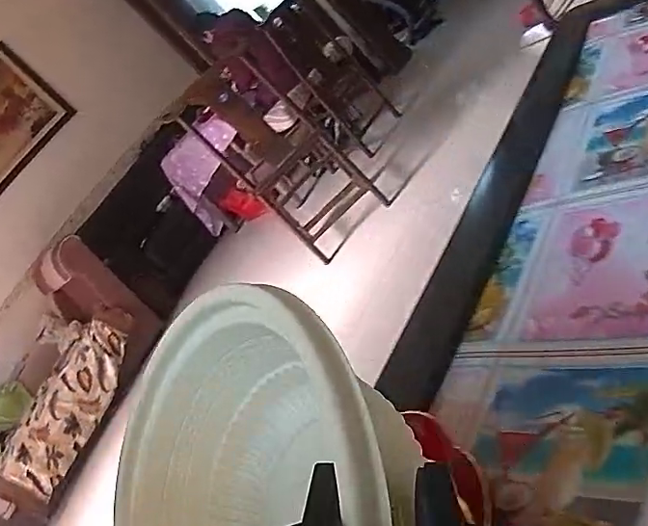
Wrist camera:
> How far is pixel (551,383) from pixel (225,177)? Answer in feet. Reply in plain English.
Approximately 12.5 feet.
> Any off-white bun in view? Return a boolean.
false
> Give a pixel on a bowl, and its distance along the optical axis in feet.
(254,465), 0.6 feet
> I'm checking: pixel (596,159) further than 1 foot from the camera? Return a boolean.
true
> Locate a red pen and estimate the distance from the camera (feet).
I can't find the red pen in this picture.
